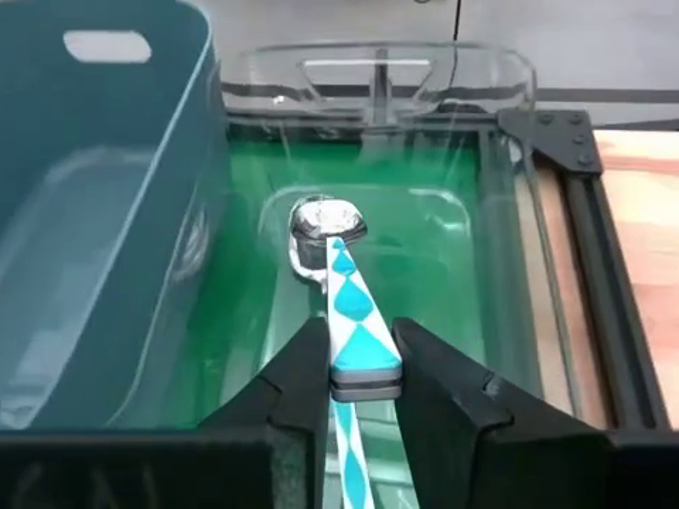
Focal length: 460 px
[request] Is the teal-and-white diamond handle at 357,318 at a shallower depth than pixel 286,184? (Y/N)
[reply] Y
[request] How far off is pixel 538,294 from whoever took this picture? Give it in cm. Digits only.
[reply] 26.7
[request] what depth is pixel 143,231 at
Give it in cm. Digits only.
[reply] 18.4
